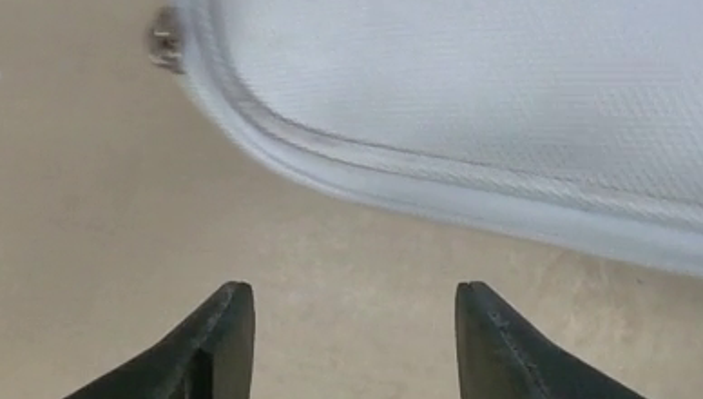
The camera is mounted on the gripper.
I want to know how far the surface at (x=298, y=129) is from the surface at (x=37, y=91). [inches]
around 7.2 in
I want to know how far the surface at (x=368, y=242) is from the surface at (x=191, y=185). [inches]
around 2.8 in
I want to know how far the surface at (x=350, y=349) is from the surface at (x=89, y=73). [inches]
around 5.6 in
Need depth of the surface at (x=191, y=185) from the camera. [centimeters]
around 29.1 cm
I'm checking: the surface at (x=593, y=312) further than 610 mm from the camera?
no
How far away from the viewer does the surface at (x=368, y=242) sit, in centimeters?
around 26.8 cm
